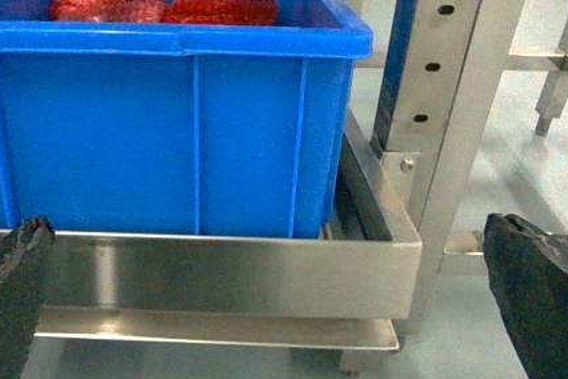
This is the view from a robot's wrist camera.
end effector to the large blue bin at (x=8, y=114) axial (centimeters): 22.3
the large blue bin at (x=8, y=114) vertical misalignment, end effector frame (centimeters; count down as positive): 10.2
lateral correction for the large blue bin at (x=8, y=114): left
